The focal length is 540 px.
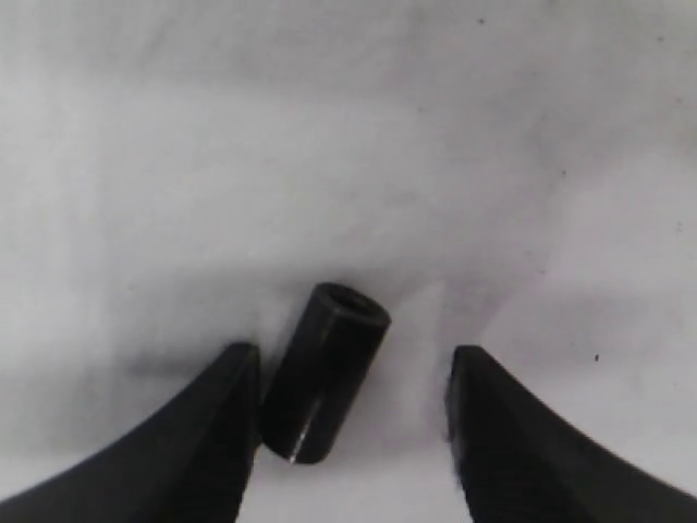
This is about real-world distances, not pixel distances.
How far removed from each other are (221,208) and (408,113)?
0.140 feet

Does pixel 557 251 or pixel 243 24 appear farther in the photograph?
pixel 557 251

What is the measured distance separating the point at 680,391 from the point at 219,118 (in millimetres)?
141

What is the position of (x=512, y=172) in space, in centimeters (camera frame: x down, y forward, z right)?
(-1.4, 11.9, 3.6)

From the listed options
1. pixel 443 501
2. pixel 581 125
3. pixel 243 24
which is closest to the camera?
pixel 243 24

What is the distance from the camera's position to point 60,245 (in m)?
0.10

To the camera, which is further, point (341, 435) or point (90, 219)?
point (341, 435)

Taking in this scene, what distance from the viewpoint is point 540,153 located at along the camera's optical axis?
11.9 centimetres

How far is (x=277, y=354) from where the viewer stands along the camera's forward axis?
120 mm

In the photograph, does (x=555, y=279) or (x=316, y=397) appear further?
(x=555, y=279)

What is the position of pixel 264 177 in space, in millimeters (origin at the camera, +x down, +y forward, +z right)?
(-12, 107, -17)

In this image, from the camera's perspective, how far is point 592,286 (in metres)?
0.13

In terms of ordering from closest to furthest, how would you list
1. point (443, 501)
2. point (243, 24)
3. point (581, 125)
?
point (243, 24) < point (581, 125) < point (443, 501)

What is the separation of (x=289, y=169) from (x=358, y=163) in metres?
0.01

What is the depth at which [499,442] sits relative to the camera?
3.47 inches

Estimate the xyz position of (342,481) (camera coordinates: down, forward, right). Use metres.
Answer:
(0.060, 0.134, -0.002)

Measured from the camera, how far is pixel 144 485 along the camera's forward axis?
6.5 centimetres

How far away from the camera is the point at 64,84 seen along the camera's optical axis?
95 millimetres

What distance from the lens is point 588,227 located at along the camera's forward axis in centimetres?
12.8

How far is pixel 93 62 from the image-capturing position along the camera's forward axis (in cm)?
9.4

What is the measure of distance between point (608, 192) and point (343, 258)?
0.06 meters

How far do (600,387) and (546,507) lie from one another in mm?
86

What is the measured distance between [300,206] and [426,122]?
1.24 inches
